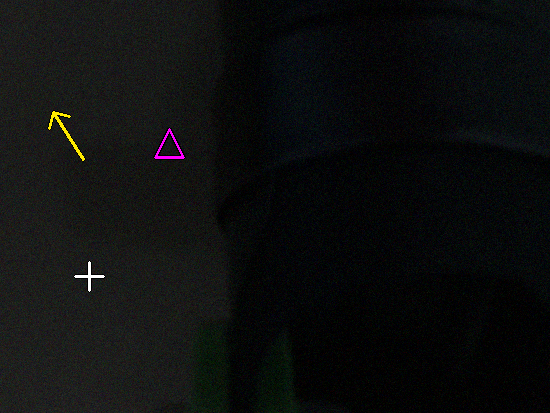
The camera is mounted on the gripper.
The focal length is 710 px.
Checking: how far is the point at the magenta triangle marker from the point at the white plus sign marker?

0.050m

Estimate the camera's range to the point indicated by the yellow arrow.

0.186m

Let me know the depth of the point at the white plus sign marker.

0.209m

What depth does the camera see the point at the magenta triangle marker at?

0.193m

